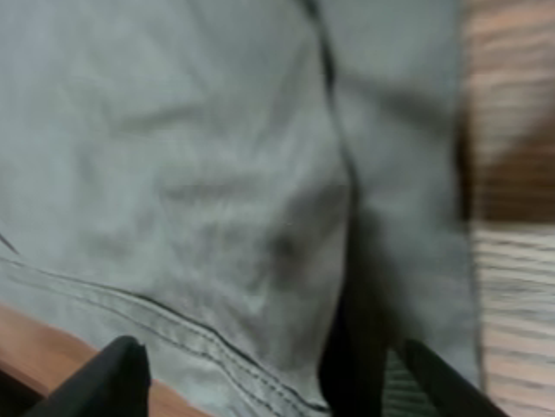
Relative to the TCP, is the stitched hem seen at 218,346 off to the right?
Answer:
nope
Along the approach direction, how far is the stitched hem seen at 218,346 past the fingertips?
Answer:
Still 7.6 centimeters.
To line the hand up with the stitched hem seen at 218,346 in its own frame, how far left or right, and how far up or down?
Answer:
You'd move 1.6 centimeters to the left and 6.6 centimeters down.
